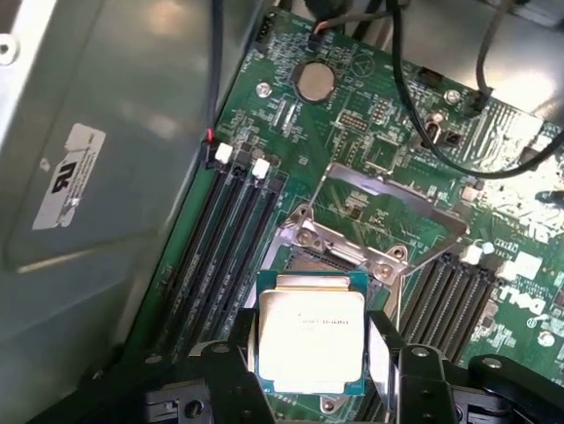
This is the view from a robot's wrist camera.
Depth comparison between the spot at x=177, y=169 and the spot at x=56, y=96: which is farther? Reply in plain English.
Looks like the spot at x=177, y=169.
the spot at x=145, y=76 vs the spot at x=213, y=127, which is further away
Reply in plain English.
The spot at x=213, y=127 is the more distant one.
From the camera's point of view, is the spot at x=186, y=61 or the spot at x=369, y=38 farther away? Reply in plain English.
The spot at x=369, y=38 sits farther back.
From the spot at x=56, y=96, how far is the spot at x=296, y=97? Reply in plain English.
14 centimeters
